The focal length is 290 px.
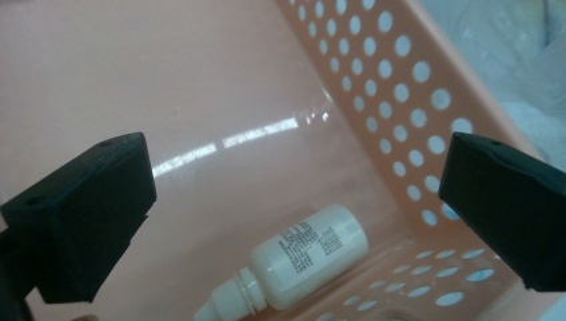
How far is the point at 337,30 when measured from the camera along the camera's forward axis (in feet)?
0.545

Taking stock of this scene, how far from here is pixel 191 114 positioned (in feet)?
0.579

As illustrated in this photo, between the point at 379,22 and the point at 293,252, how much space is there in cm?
11.4

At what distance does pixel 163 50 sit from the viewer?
190 mm

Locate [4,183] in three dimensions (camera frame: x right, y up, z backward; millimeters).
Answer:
(-143, -12, -148)

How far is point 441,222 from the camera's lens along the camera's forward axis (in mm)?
147

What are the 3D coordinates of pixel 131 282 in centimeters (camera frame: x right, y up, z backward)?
(-7.5, -6.0, -14.1)

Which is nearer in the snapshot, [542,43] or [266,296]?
[266,296]

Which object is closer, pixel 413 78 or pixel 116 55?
pixel 413 78

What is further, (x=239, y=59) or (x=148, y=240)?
(x=239, y=59)

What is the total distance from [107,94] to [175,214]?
8.6 cm

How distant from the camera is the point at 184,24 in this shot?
200mm

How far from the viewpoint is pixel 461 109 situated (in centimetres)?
11.6

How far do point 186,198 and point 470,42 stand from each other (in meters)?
0.248

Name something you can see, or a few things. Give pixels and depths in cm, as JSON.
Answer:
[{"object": "small white dropper bottle", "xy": [310, 257], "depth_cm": 12.6}]

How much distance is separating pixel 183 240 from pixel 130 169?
0.088m

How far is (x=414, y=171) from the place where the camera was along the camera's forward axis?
15.1cm

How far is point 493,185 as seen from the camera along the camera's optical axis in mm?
68
